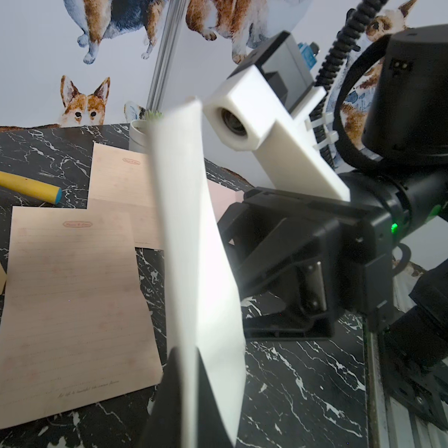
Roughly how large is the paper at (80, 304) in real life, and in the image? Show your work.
Physical size ≈ 20.1 cm
Edge pixels: (72, 408), (89, 210)
Size in pixels = sqrt((89 - 72)^2 + (408 - 210)^2) = 199 px
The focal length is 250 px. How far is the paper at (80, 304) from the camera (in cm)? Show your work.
Distance = focal length * physical size / size in pixels = 250 * 20.1 / 199 = 25.3 cm
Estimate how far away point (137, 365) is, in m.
0.24
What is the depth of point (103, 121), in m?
0.70
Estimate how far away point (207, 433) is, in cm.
5.8
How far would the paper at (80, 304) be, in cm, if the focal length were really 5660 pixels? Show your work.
Distance = focal length * physical size / size in pixels = 5660 * 20.1 / 199 = 571.7 cm
